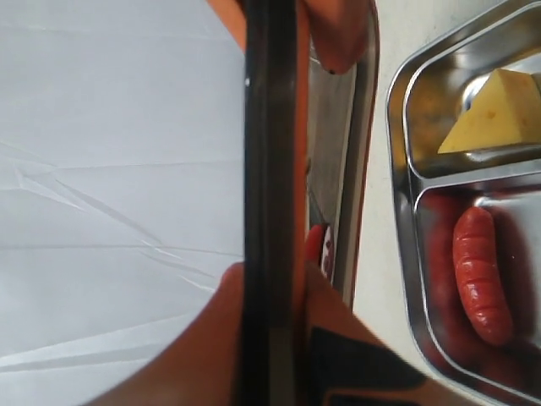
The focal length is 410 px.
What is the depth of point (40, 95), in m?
0.658
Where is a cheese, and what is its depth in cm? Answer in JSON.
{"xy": [502, 117], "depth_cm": 26.0}
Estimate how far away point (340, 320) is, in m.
0.084
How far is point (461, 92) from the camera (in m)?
0.316
